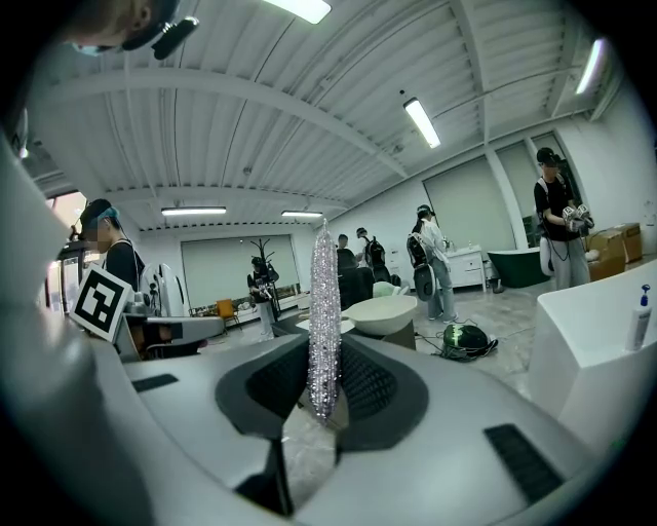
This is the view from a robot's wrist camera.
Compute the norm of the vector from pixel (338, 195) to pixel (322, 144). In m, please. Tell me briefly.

About 1.97 m.

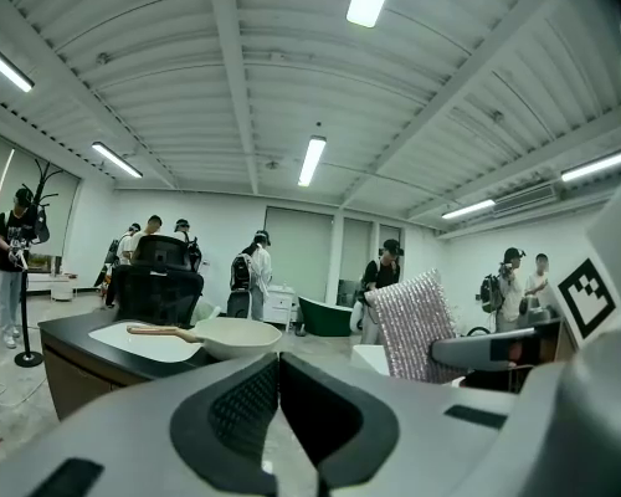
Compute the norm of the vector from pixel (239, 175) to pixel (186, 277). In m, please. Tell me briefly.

About 3.08 m.

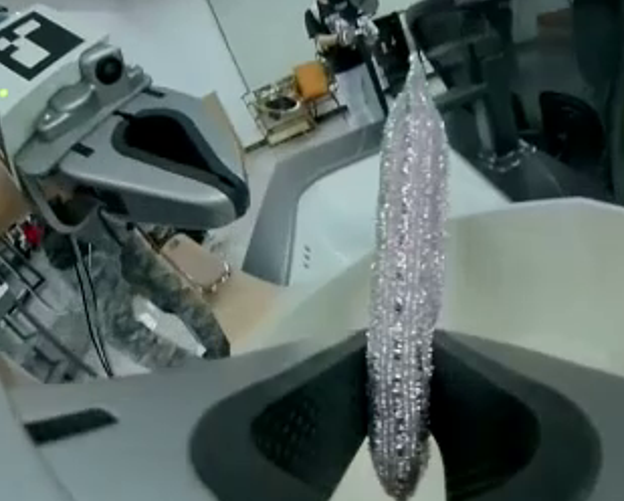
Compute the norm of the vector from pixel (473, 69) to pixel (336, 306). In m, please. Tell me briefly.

About 0.33 m.

